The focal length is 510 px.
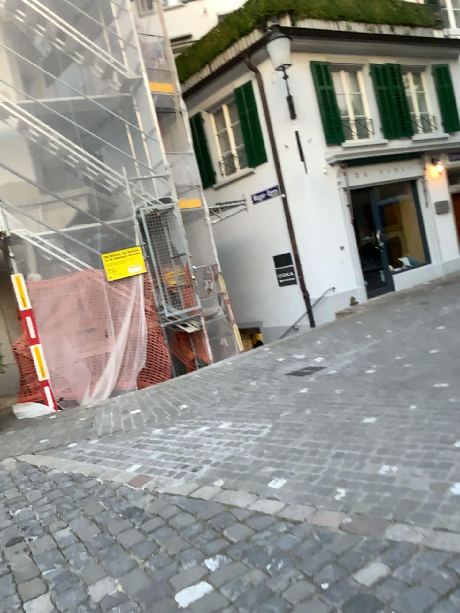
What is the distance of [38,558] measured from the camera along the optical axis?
2877mm

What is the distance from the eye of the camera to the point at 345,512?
2.67 metres

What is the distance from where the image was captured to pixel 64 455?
15.8ft

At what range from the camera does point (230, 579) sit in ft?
7.61

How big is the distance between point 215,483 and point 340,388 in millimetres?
1943

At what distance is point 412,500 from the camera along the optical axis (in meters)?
2.62

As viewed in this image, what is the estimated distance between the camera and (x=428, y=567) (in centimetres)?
209

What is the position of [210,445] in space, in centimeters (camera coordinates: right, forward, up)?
(-15, 415, -119)

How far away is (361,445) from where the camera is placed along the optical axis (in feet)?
11.3

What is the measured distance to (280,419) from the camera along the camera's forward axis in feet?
14.5

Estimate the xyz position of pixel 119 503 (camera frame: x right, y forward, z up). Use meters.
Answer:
(-0.74, 3.44, -1.38)

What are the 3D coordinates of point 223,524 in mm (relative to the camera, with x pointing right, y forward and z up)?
(-34, 2840, -1255)

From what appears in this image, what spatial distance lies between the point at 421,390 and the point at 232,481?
193 cm

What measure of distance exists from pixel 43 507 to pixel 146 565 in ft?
4.62

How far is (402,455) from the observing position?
10.4 ft
